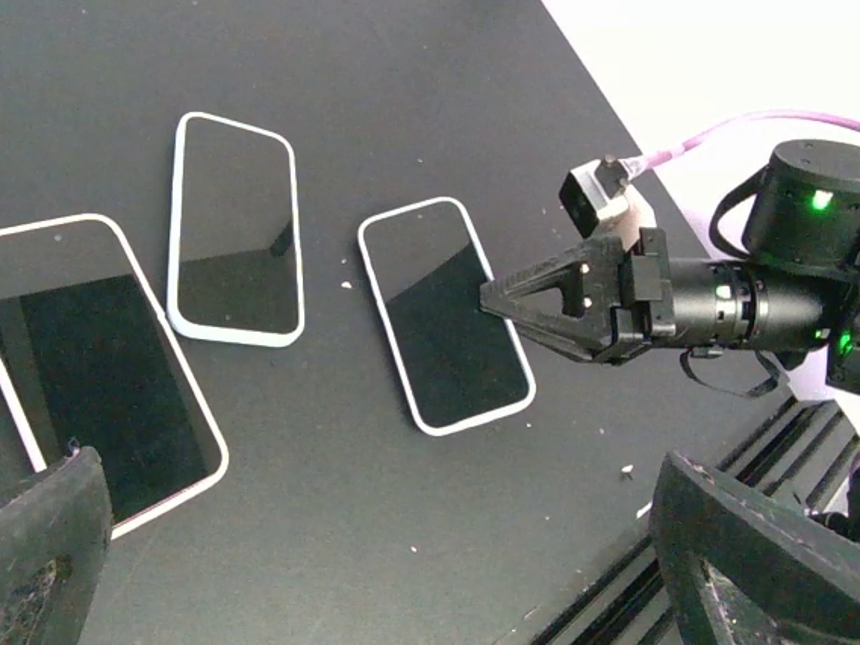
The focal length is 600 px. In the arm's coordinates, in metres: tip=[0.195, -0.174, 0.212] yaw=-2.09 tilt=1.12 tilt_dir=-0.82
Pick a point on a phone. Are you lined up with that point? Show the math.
Phone: pixel (461, 361)
Going straight down, the gripper lands at: (124, 603)
Gap right in the image ≈ 0.181 m
Gap up in the image ≈ 0.157 m
Image right, in the arm's axes = (cos(yaw), sin(yaw)) = (cos(-2.09), sin(-2.09)) = (-0.496, -0.868)
Image up, in the arm's axes = (-sin(yaw), cos(yaw)) = (0.868, -0.496)
Move = gap right × image right + gap up × image up = 0.181 × (-0.496, -0.868) + 0.157 × (0.868, -0.496) = (0.047, -0.235) m
Target = tip + move = (0.195, -0.174) + (0.047, -0.235) = (0.242, -0.409) m
Length of the move = √(0.047² + (-0.235)²) = 0.240 m
Lined up (within 0.02 m)? 0.240 ≥ 0.02, so no
